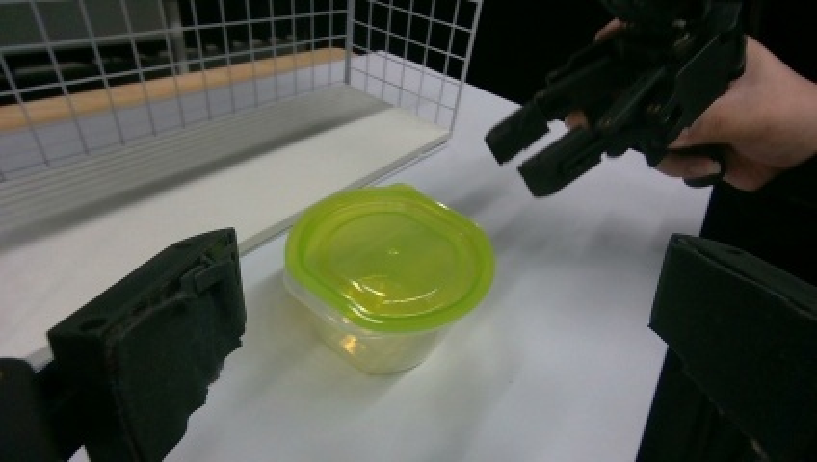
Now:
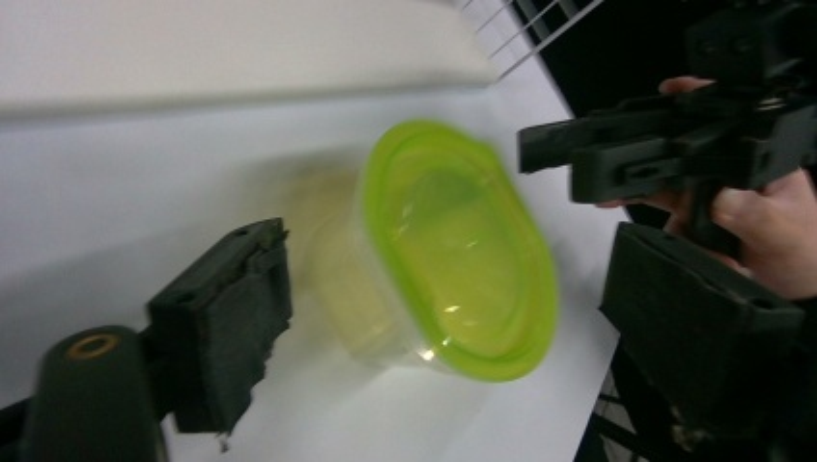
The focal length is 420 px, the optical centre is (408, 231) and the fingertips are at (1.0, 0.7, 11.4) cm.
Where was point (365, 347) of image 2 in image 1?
[379, 365]
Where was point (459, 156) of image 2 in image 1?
[372, 202]
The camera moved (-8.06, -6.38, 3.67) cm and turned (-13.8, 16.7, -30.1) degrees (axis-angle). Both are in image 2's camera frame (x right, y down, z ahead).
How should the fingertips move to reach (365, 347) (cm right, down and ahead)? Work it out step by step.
Same point in image 1: (379, 365)
Lens distortion: small
With the camera's turn undone = (379, 365) rotated by (13.8, -16.7, 30.1) degrees = (217, 204)
Shift in x = 217 - 365 = -148 px
Pixels from centre = 217 - 408 = -191 px
Depth = (focal length * move right - pixels from centre * move ahead) / shift = (420 * (-8.06) - (-191) * 3.67) / (-148) = (-3385.2 - (-700.97)) / (-148) = -2684.23 / (-148) = 18.1 cm
Right of the camera = (x - centre x) * depth / focal length = (365 - 408) * 18.1 / 420 = -1.9 cm
Down from the camera = (y - centre y) * depth / focal length = (347 - 231) * 18.1 / 420 = 5.0 cm
Offset = (right, down, depth) - fingertips = (-1.9, 5.0, 18.1) - (1.0, 0.7, 11.4) = (-2.9, 4.3, 6.7) cm
Between the fingers? no
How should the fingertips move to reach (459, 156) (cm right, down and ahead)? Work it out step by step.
Same point in image 1: (372, 202)
Lens distortion: small
With the camera's turn undone = (372, 202) rotated by (13.8, -16.7, 30.1) degrees = (293, 45)
Shift in x = 293 - 459 = -166 px
Pixels from centre = 293 - 408 = -115 px
Depth = (focal length * move right - pixels from centre * move ahead) / shift = (420 * (-8.06) - (-115) * 3.67) / (-166) = (-3385.2 - (-422.05)) / (-166) = -2963.15 / (-166) = 17.9 cm
Right of the camera = (x - centre x) * depth / focal length = (459 - 408) * 17.9 / 420 = 2.2 cm
Down from the camera = (y - centre y) * depth / focal length = (156 - 231) * 17.9 / 420 = -3.2 cm
Offset = (right, down, depth) - fingertips = (2.2, -3.2, 17.9) - (1.0, 0.7, 11.4) = (1.2, -3.9, 6.5) cm
Between the fingers? no
